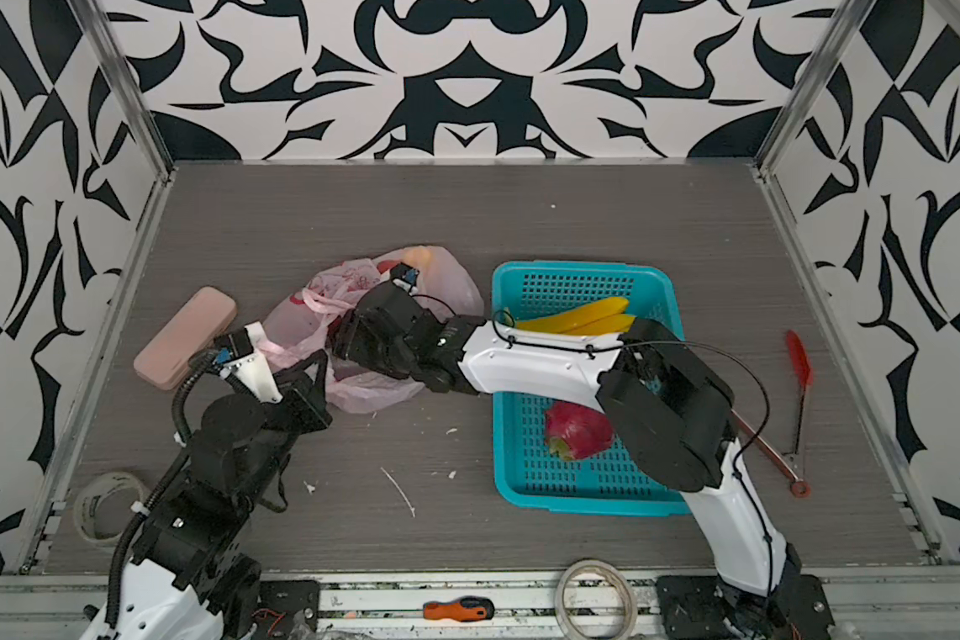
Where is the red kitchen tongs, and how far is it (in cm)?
(800, 363), 94.9 cm
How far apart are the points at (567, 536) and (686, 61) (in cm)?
80.5
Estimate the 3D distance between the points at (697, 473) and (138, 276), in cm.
95.7
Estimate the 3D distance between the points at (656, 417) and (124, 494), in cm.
69.4
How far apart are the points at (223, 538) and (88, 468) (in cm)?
40.1
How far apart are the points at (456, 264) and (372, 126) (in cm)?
36.8
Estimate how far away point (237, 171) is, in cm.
128.1
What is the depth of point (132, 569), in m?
0.552
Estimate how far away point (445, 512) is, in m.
0.835
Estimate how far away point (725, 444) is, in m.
0.575
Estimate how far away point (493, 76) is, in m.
1.150
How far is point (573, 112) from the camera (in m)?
1.212
